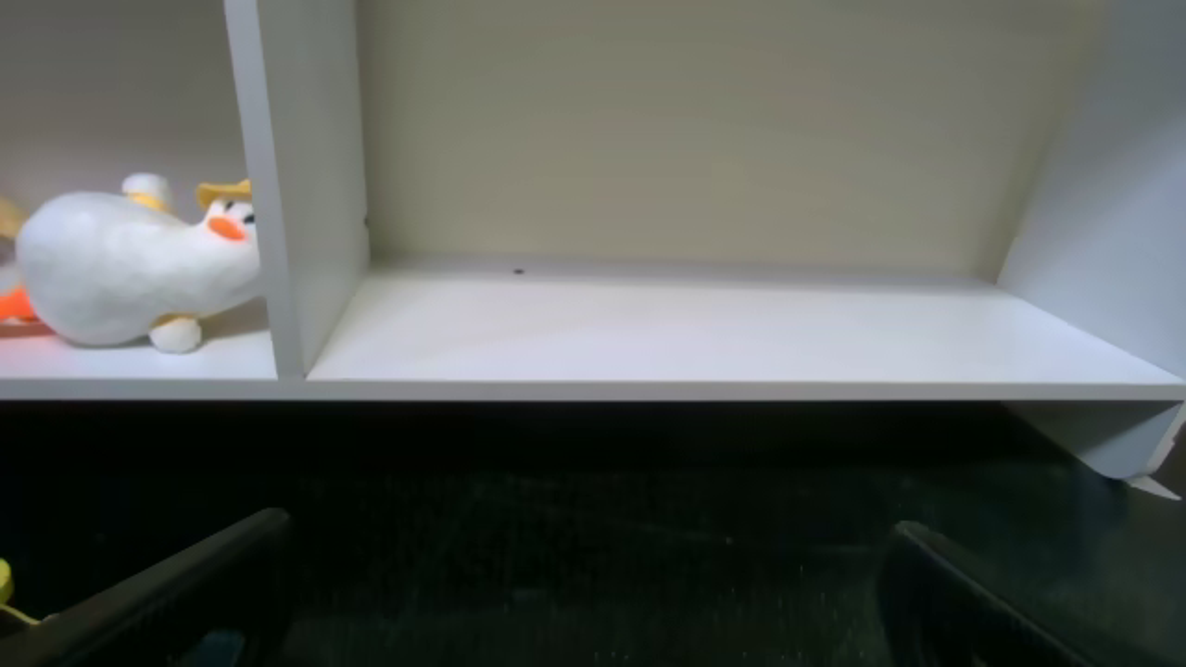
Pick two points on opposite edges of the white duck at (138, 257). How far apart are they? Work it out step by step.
Actual span ≈ 8.7 cm
Endpoints: (138, 173), (138, 338)
Apparent span = 338 - 173 = 165 px
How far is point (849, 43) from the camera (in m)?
0.431
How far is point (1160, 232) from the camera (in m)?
0.400
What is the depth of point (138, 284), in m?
0.294
